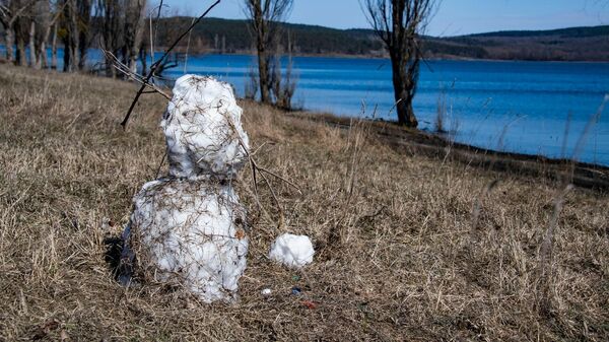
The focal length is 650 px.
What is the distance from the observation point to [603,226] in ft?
18.2

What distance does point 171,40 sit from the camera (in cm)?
3512

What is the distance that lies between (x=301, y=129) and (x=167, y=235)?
27.3 ft

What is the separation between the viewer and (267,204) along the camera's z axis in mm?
5133

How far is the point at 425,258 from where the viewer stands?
14.2 feet

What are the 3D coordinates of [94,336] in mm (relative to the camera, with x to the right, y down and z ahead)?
(-962, 759, 2969)

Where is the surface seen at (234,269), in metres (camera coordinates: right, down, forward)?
(-0.37, 0.53, 3.45)

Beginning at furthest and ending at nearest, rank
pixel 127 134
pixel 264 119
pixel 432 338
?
pixel 264 119 → pixel 127 134 → pixel 432 338

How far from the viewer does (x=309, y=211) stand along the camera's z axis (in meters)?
5.05

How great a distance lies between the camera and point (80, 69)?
33719mm

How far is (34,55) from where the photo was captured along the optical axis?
32562mm

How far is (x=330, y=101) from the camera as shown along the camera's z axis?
27656 mm

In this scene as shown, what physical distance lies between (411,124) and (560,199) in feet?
46.5

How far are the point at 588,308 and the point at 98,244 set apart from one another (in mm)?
2906

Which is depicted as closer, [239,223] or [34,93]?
[239,223]

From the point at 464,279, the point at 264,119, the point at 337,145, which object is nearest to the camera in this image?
the point at 464,279

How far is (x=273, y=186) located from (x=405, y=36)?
11736mm

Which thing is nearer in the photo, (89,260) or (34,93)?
(89,260)

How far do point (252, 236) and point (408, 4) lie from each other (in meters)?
13.3

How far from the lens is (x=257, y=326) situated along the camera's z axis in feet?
10.7

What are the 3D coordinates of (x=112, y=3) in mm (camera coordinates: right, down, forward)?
(-8693, -7570, 29250)

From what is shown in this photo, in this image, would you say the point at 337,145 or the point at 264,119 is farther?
the point at 264,119

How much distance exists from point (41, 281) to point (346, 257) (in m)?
1.83
